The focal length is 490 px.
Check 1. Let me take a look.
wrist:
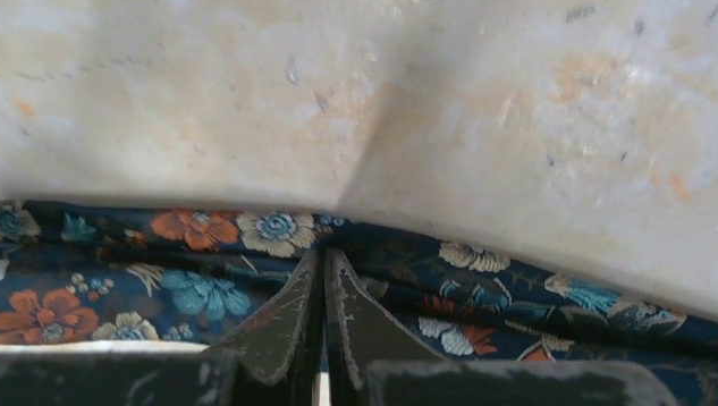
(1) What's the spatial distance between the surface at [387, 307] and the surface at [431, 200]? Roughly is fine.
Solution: about 4 cm
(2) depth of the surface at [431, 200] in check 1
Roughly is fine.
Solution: about 14 cm
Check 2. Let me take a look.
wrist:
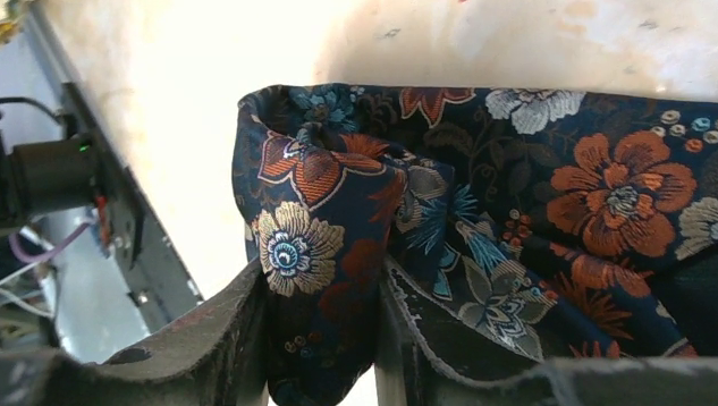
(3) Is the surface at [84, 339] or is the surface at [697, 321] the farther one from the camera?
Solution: the surface at [84, 339]
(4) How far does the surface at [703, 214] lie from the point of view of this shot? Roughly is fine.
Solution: about 10 cm
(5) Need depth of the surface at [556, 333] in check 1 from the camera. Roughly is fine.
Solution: about 15 cm
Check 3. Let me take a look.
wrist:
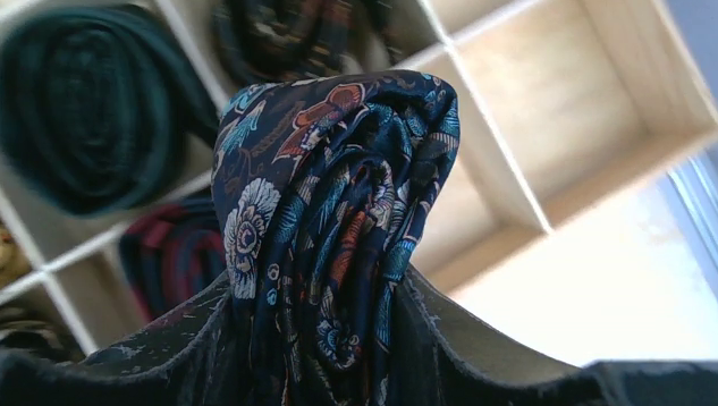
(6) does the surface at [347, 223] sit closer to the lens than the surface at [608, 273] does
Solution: yes
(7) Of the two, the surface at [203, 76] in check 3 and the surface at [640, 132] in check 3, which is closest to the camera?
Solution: the surface at [203, 76] in check 3
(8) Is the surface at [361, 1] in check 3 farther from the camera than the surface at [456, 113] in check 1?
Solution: yes
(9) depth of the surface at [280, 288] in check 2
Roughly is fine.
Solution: about 11 cm
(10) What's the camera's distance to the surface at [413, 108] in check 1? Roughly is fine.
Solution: about 13 cm
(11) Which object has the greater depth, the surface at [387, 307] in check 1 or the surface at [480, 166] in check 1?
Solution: the surface at [387, 307] in check 1
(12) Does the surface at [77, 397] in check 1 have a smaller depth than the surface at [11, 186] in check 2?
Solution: yes
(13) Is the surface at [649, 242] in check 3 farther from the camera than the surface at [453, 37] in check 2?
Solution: yes
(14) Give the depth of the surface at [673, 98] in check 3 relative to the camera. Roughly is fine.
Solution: about 27 cm
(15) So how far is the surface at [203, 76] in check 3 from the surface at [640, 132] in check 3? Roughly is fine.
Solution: about 26 cm
